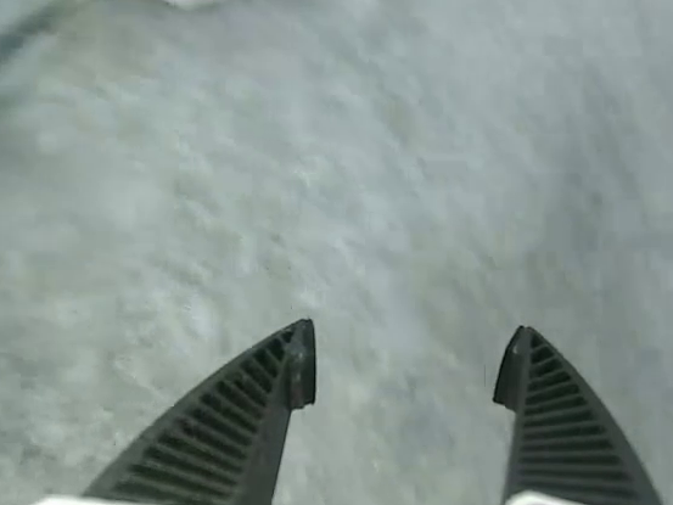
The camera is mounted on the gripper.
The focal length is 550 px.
Question: I'd like the distance from the camera to pixel 427,298. In m, please. Round it.
Answer: 0.22 m

Question: How much farther from the camera is pixel 230,41 than pixel 214,421 in m? Round it.
Answer: 0.11 m

Question: Is it pixel 200,20 or pixel 649,150 that's farther from the camera?
Answer: pixel 649,150

Question: how far is it pixel 427,298 to pixel 618,385
In m, please. Round it.
Answer: 0.10 m

Question: what is distance of pixel 229,136 to the camera
In m, please. Round it.
Answer: 0.21 m

